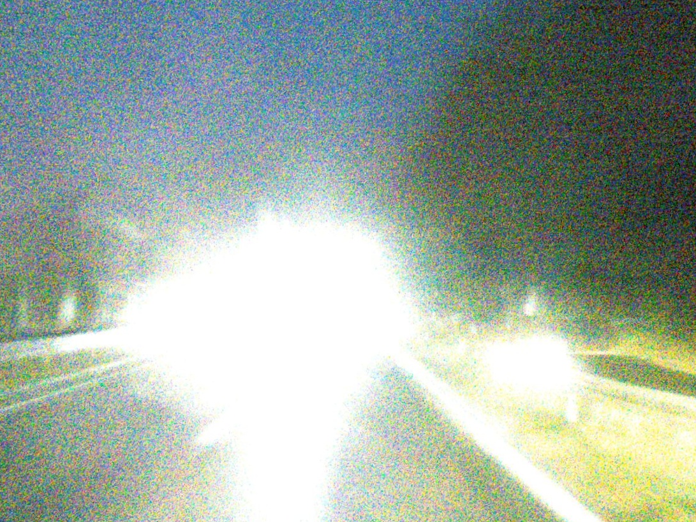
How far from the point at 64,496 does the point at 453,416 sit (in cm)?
747

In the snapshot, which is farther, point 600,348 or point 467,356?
point 467,356

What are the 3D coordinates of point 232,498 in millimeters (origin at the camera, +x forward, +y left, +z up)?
(8384, 946, -1848)

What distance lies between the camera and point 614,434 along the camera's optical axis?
37.6ft

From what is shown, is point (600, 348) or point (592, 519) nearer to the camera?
point (592, 519)

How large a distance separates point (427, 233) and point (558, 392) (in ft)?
172

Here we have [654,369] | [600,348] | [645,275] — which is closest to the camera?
[654,369]

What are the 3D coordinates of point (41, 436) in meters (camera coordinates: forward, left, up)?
(11.86, 3.52, -1.91)

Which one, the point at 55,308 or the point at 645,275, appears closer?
the point at 645,275

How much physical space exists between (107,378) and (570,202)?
1714 centimetres

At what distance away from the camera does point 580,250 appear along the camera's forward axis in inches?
1031

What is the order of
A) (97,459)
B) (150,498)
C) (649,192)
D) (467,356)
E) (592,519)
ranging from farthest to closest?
(649,192) > (467,356) > (97,459) > (150,498) > (592,519)

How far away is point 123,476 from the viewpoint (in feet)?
30.6

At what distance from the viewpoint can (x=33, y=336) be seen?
2385 centimetres

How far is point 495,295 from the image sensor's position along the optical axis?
75.6 feet

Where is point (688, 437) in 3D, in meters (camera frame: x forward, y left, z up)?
(9.94, -3.33, -1.65)

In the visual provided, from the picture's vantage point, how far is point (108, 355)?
27.1 meters

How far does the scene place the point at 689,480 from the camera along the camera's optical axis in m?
9.17

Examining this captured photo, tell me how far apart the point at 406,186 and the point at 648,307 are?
166 ft

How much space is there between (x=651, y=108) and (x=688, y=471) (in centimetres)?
1565

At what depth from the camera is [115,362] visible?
88.3 feet

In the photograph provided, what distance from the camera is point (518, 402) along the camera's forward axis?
15.8 m

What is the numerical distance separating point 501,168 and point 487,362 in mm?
21984
